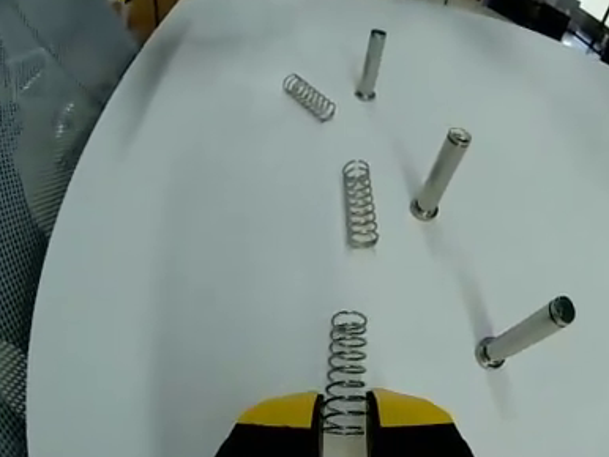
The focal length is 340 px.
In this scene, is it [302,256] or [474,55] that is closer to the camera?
[302,256]

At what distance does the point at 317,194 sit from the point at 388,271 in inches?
2.32

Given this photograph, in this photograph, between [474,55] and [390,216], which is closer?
[390,216]

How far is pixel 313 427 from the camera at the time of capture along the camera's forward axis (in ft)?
0.26

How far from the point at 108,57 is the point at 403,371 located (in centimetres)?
38.3

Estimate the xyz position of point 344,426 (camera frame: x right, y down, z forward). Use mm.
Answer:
(15, 79, 116)

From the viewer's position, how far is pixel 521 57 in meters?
0.38

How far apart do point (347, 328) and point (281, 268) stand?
0.138ft

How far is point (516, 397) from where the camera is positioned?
11.9 centimetres

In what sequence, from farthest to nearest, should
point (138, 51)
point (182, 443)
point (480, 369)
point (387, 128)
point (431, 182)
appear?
point (138, 51) → point (387, 128) → point (431, 182) → point (480, 369) → point (182, 443)

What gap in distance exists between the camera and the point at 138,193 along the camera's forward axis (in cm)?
18.4

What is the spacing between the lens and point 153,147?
0.21 metres

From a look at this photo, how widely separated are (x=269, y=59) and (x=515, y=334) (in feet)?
0.96

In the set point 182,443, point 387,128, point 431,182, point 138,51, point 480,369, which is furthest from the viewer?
point 138,51

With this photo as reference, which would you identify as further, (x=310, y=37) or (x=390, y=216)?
(x=310, y=37)

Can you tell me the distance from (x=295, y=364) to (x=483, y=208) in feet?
0.48

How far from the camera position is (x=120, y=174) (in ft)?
0.63

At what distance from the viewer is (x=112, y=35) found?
0.926ft

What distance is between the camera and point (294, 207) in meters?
0.18

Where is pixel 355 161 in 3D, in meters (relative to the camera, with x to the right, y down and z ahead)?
(0.031, -0.042, 0.203)

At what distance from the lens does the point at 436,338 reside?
0.14 meters

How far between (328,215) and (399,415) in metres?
0.11

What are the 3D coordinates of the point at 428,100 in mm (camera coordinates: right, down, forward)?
(103, -111, 257)
